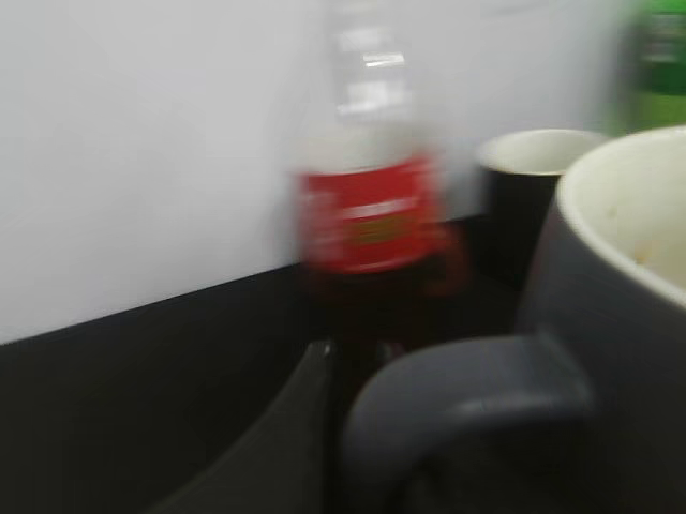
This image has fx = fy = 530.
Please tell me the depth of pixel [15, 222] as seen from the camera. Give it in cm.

36.8 centimeters.

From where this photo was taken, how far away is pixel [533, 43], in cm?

40.8 centimeters.

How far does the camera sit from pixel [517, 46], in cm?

40.5 centimeters.

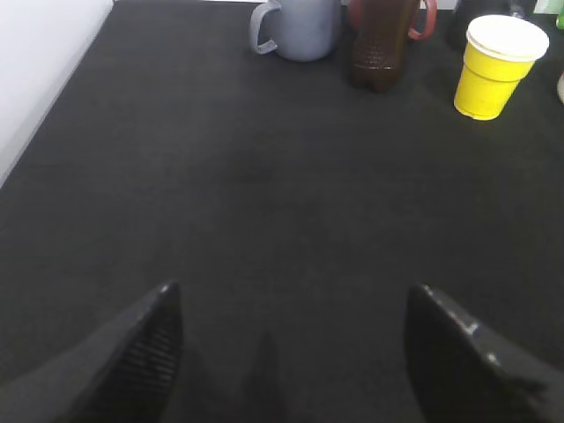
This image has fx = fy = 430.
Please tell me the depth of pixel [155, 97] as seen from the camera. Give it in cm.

46.6 centimeters.

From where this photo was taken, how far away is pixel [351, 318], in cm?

30.5 centimeters.

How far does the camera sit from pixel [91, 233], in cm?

34.8 centimeters.

